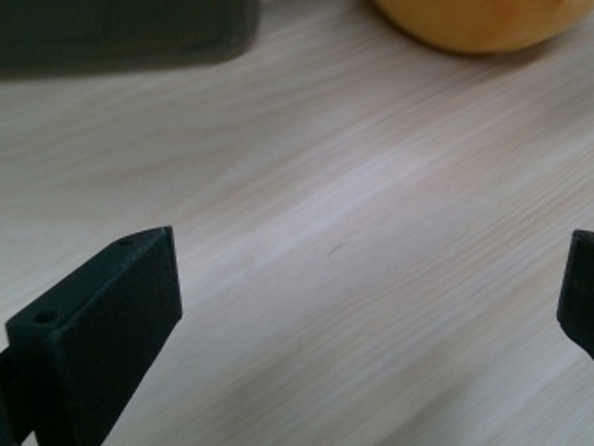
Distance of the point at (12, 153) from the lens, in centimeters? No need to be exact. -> 17
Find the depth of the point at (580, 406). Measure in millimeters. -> 114
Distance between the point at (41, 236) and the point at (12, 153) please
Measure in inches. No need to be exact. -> 2
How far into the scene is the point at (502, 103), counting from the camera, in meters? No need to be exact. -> 0.18
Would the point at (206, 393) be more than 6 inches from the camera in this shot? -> no
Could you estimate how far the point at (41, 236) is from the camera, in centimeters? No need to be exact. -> 15
